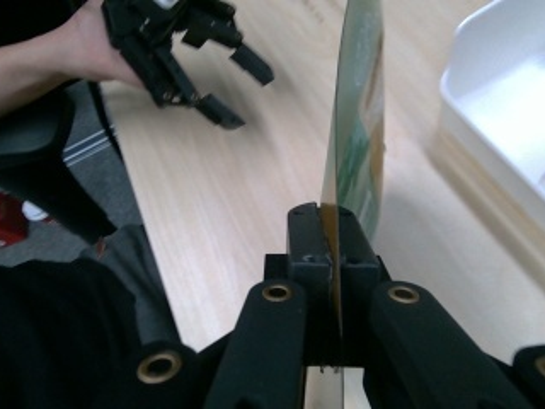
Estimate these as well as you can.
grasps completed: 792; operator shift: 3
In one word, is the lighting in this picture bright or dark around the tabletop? Bright
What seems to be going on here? Gripping a thin, flat item
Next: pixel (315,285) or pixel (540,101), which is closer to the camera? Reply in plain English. Pixel (315,285), I think.
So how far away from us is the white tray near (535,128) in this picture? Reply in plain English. Depth: 11.9 inches.
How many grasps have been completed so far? 792 grasps
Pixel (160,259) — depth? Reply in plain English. Pixel (160,259) sits about 13.5 inches away.
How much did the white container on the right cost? Can't tell from the photo
